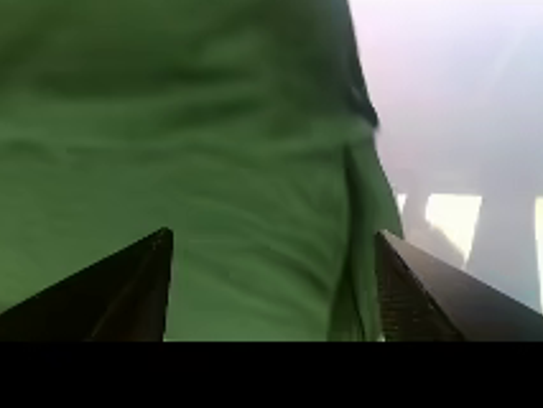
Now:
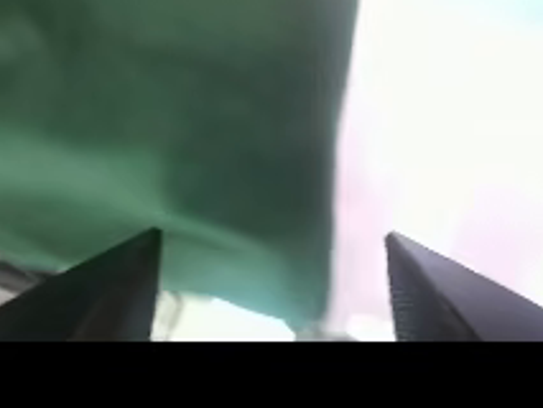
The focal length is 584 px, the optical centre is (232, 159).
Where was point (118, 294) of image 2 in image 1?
on the gripper
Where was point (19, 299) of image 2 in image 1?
on the gripper
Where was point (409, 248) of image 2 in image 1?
on the gripper
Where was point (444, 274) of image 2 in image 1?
on the gripper
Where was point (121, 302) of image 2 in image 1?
on the gripper
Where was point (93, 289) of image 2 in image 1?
on the gripper
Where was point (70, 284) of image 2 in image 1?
on the gripper
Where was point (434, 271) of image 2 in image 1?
on the gripper
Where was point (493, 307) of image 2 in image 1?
on the gripper
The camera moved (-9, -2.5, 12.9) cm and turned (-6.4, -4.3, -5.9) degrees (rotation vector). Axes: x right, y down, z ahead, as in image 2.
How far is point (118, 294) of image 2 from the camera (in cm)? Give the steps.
Match in image 1: it moves with the camera, so can't triangulate
Estimated depth ≈ 13.7 cm
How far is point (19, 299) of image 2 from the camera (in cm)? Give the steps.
Match in image 1: it moves with the camera, so can't triangulate
Estimated depth ≈ 11.9 cm
